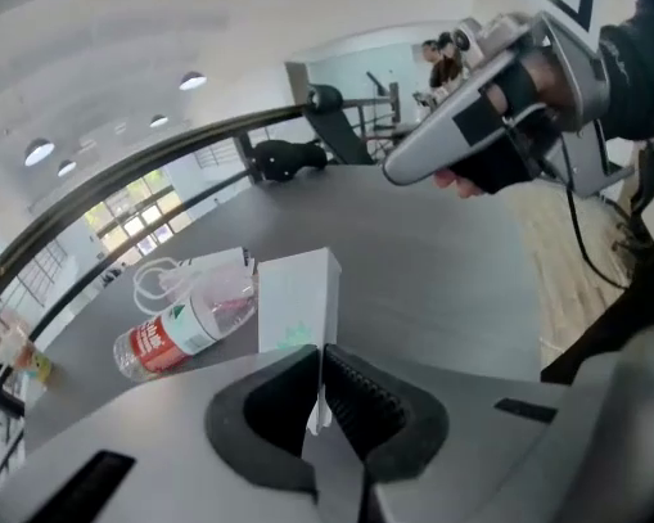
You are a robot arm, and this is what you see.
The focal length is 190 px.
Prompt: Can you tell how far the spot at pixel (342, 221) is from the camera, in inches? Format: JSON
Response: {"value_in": 15.0}

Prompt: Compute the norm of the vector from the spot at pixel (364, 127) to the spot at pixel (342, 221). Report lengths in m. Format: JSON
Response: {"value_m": 1.686}

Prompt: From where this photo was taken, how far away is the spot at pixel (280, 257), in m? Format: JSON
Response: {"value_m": 0.328}

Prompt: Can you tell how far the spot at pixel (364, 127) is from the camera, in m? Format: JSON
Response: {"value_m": 1.565}

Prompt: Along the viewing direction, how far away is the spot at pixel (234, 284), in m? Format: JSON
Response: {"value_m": 0.232}

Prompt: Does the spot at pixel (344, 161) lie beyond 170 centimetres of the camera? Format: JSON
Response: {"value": false}

